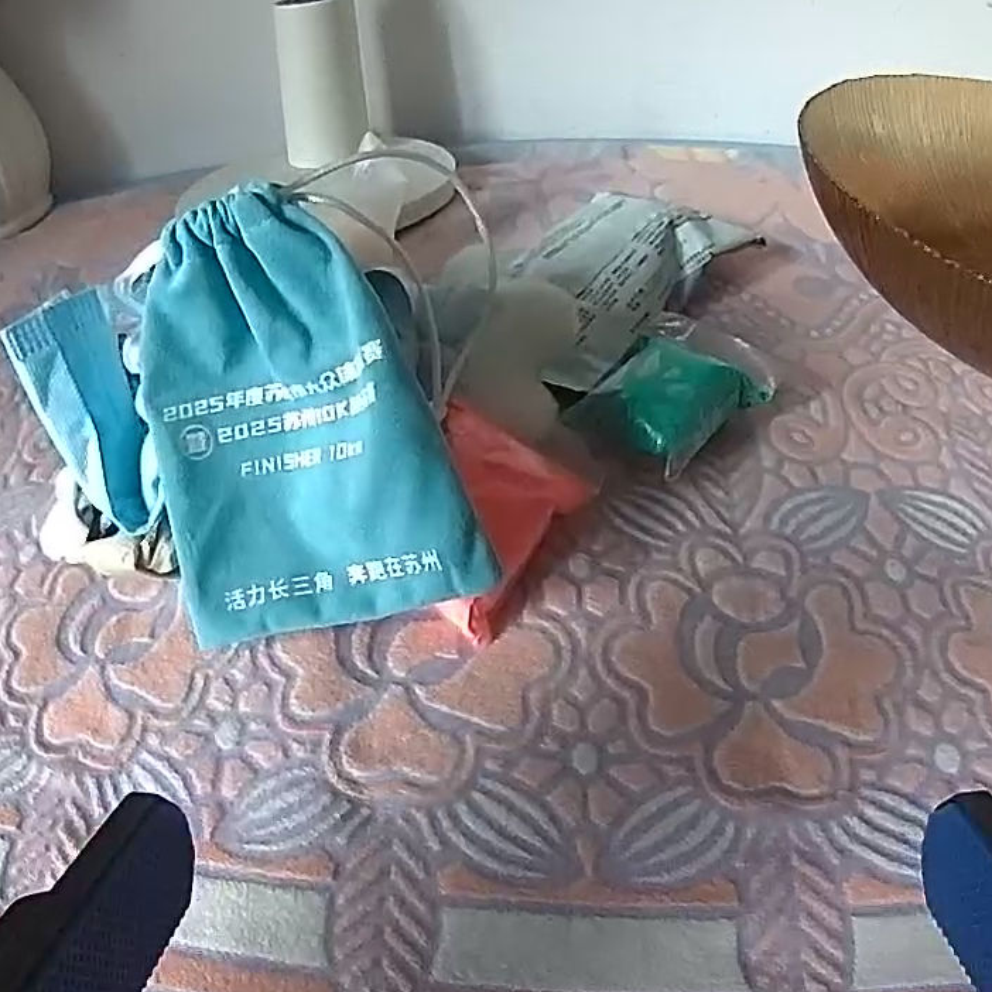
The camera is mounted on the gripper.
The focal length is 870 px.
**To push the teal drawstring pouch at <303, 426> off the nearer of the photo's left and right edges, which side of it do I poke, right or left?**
Right.

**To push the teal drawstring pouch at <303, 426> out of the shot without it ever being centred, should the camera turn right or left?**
Right.

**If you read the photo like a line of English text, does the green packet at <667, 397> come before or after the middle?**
After.

